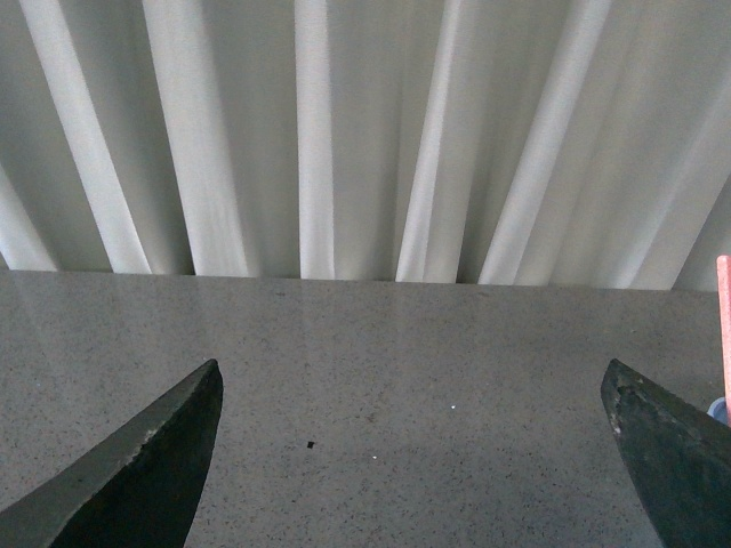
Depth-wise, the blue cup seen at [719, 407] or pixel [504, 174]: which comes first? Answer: The blue cup seen at [719, 407]
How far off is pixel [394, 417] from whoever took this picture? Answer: About 0.443 m
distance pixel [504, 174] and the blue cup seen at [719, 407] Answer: About 0.343 m
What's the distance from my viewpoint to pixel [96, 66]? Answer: About 0.487 m
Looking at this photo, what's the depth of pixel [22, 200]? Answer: About 0.594 m
